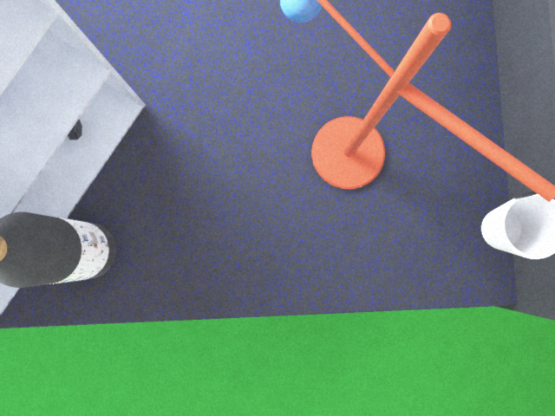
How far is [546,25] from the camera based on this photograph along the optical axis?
0.737m

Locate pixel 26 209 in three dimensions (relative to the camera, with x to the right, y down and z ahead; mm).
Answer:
(-397, 2, 870)

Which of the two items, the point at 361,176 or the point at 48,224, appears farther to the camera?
the point at 361,176

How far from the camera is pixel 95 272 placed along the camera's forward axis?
2.673ft

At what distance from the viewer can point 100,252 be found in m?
0.791

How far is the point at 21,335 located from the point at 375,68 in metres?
1.400

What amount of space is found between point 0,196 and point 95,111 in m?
0.241

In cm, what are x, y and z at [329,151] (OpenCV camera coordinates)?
(8.3, -9.0, 87.1)

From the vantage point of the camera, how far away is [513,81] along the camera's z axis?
2.766ft

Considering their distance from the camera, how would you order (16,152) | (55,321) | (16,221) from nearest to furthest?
(16,221) → (16,152) → (55,321)

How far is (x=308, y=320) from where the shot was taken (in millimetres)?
1714

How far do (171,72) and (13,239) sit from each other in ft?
1.352

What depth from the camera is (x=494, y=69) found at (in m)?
0.897

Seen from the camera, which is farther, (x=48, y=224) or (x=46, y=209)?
(x=46, y=209)

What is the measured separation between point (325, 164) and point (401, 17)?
27.7 centimetres

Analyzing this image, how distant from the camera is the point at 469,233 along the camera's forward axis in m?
0.874

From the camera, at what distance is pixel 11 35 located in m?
0.535
